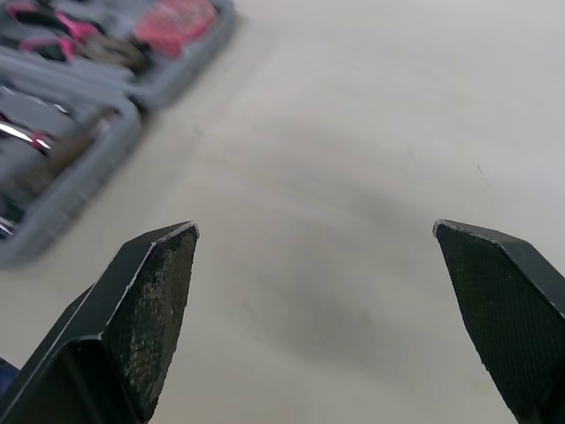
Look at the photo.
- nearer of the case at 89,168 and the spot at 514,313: the spot at 514,313
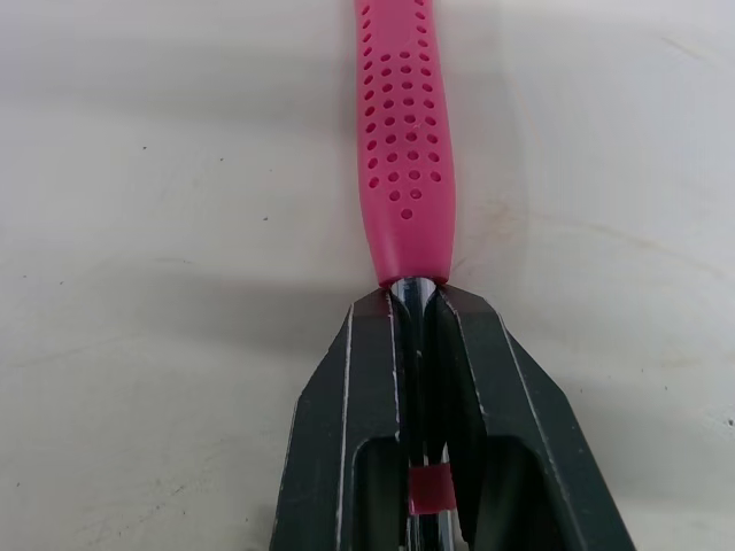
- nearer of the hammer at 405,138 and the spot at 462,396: the spot at 462,396
